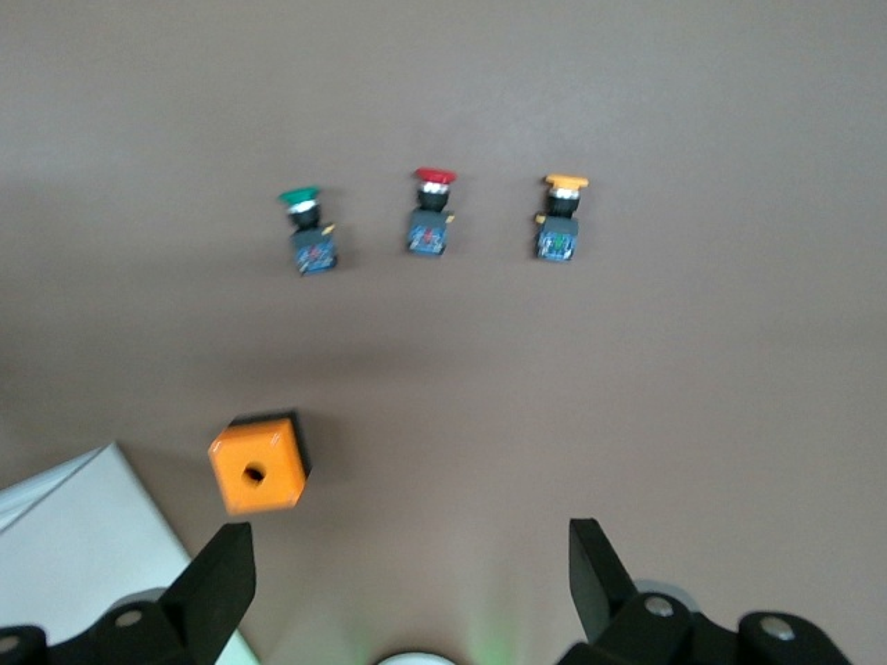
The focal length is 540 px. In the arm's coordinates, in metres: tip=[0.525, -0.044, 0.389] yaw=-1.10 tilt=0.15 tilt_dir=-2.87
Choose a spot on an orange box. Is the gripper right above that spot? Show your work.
Orange box: pixel (258, 468)
Where the gripper would land: (443, 291)
Gap right in the picture ≈ -0.191 m
Gap up in the picture ≈ -0.173 m
Picture right, in the arm's axes = (cos(yaw), sin(yaw)) = (cos(-1.10), sin(-1.10)) = (0.454, -0.891)
Picture up, in the arm's axes = (-sin(yaw), cos(yaw)) = (0.891, 0.454)
Move = gap right × picture right + gap up × picture up = -0.191 × (0.454, -0.891) + (-0.173) × (0.891, 0.454) = (-0.241, 0.092) m
New position = tip + move = (0.525, -0.044) + (-0.241, 0.092) = (0.284, 0.048) m
Distance to move = √((-0.241)² + 0.092²) = 0.258 m
Lined up (within 0.02 m)? 0.258 ≥ 0.02, so no
